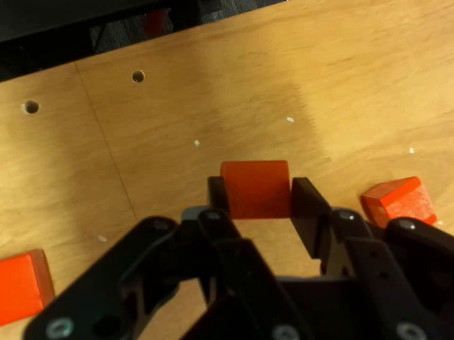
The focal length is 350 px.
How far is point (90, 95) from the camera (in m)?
0.26
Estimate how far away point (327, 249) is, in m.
0.13
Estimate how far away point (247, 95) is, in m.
0.28
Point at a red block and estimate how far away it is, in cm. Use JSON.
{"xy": [12, 284], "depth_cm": 21.4}
